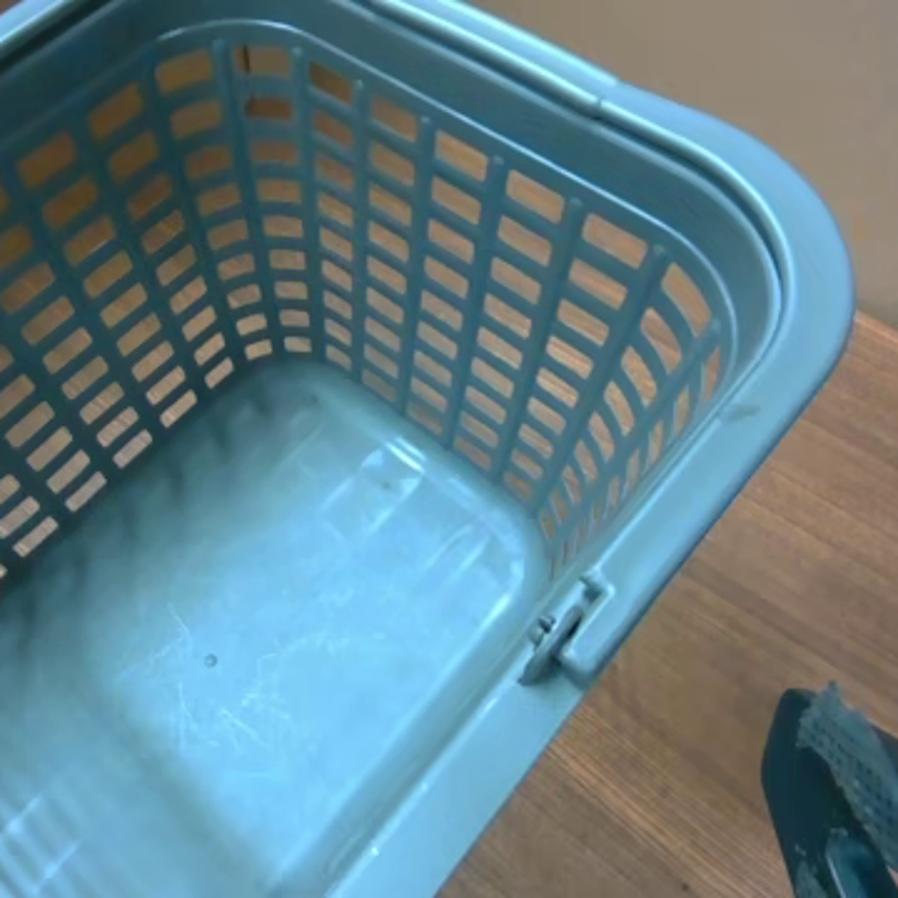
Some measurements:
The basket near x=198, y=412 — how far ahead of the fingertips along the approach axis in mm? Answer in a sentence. The forward distance from the fingertips along the tool axis to the basket near x=198, y=412 is 385mm.
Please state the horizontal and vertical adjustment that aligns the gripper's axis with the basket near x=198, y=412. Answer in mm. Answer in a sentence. The in-plane displacement from the gripper axis to the basket near x=198, y=412 amounts to 101mm left and 125mm down.
